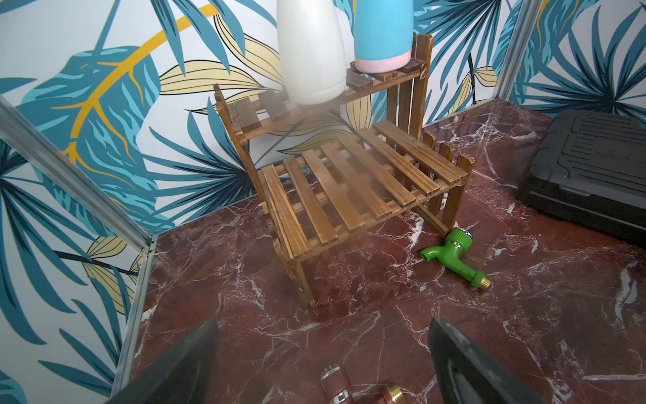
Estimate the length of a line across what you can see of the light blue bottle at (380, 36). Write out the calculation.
Actual size ≈ 7.8 cm
Edge pixels: (354, 36), (412, 36)
Size in the image = 412 - 354 = 58 px
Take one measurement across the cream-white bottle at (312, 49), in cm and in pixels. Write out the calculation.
Actual size ≈ 7.6 cm
Edge pixels: (279, 53), (343, 47)
Size in the image = sqrt((343 - 279)^2 + (53 - 47)^2) = 64 px
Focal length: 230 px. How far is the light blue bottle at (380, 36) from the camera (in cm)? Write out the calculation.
Distance = focal length * actual size / size in the image = 230 * 7.8 / 58 = 30.9 cm
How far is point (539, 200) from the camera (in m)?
0.43
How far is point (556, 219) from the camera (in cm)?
43.0
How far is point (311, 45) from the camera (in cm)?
24.9
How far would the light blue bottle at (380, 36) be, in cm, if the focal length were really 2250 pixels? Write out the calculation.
Distance = focal length * actual size / size in the image = 2250 * 7.8 / 58 = 302.6 cm
